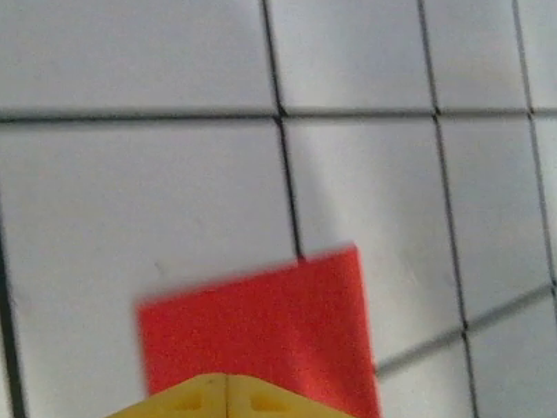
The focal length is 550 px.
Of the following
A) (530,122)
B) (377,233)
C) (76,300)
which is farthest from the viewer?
(530,122)

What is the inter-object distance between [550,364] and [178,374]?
24.7cm

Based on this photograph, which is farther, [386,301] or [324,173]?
[386,301]

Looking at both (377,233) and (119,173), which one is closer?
(119,173)

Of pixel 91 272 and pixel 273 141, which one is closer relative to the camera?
pixel 91 272

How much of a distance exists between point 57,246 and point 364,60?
0.484 feet

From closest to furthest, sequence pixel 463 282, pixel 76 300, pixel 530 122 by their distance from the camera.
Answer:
1. pixel 76 300
2. pixel 463 282
3. pixel 530 122

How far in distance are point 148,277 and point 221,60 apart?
74mm

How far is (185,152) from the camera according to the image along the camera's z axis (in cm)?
16.2

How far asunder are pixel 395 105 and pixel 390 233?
5.5cm

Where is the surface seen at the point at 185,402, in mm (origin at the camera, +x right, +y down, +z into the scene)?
(-14, 29, 80)

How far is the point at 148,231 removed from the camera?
0.151 m

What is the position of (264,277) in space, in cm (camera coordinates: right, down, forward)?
(-0.5, 2.2, 18.0)

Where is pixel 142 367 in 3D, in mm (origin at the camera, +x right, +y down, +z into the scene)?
(-37, 44, 147)

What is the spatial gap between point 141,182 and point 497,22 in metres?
0.243

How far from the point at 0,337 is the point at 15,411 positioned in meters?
0.018

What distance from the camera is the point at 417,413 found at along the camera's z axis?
0.759 feet

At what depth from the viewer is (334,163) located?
0.683 ft

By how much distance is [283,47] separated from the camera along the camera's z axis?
0.194 meters

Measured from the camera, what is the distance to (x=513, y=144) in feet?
1.021

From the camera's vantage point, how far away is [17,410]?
0.123 m

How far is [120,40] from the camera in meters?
0.149

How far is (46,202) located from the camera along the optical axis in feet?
0.430
